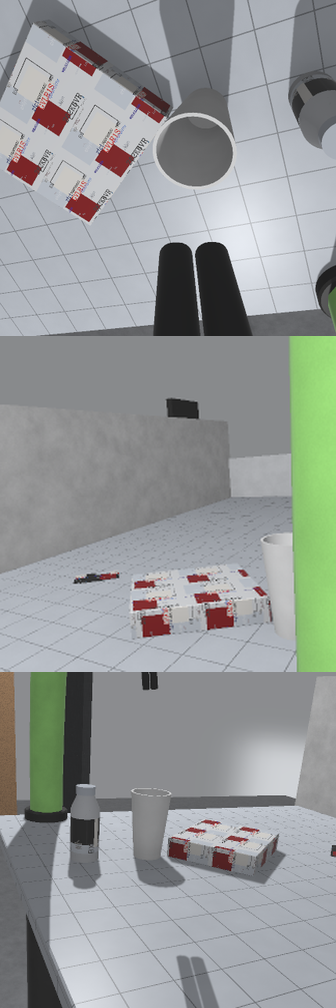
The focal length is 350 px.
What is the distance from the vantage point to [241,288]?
0.481 m

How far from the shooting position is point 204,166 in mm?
314

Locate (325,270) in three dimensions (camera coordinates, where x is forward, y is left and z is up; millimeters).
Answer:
(443, -200, -130)

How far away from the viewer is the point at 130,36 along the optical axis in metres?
0.353

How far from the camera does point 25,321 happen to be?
600 mm

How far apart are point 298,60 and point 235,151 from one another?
0.441ft

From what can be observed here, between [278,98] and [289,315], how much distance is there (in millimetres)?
1638

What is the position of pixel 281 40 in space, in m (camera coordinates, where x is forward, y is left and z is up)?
(0.330, -0.107, 0.122)

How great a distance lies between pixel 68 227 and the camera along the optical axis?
19.13 inches

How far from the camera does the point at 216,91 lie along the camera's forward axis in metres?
0.360

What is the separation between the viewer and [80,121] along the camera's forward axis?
369 mm

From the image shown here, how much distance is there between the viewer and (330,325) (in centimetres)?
169.1

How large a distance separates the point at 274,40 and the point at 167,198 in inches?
8.52

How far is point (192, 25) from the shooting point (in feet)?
1.108

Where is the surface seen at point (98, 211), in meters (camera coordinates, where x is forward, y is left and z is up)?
(0.419, 0.082, -0.051)
